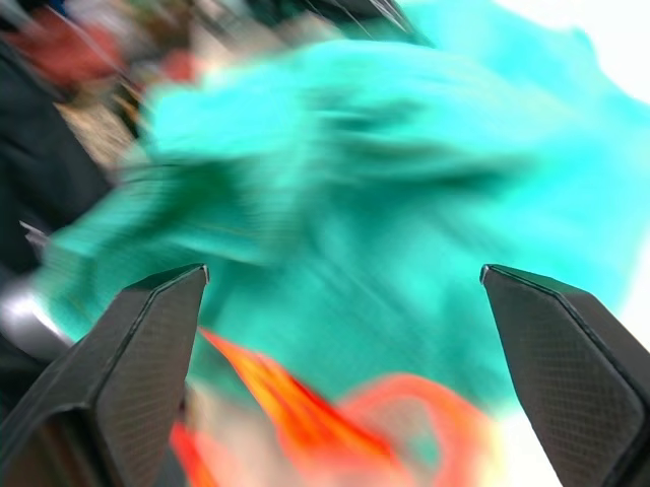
Given the spot at (560, 37) and the spot at (506, 310), the farther one from the lens is the spot at (560, 37).
The camera's distance to the spot at (311, 283) comes out to 146 millimeters.
The z-distance from the camera to the spot at (348, 253) is 145 millimeters.
Between the spot at (560, 37) and the spot at (562, 346), the distance is 211 millimeters.
